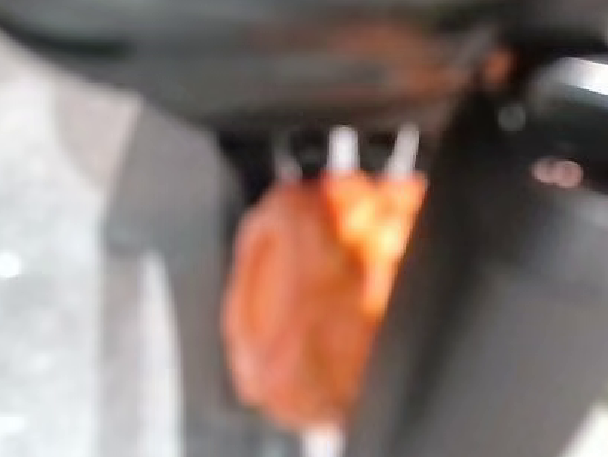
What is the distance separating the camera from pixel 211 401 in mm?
145

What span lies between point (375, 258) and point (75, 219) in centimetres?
10.2

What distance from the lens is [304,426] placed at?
0.10 m

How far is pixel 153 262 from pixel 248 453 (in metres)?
0.07

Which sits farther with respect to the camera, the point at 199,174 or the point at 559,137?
the point at 199,174

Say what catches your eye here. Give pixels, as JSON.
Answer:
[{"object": "orange fruit", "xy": [305, 295]}]

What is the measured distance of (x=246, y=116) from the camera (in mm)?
74

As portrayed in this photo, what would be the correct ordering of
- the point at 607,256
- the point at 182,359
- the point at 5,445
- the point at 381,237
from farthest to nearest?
the point at 182,359 → the point at 5,445 → the point at 381,237 → the point at 607,256

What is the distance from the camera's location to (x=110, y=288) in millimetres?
144

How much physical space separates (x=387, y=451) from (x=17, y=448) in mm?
113

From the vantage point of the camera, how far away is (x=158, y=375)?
14.2 centimetres

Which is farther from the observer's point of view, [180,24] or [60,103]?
[60,103]

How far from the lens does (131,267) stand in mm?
148

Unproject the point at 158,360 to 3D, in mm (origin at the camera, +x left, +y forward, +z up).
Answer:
(45, 143, -42)

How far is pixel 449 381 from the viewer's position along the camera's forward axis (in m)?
0.05

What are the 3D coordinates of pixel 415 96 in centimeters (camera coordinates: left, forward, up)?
(-1.6, 6.4, 1.8)

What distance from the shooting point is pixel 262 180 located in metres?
0.13
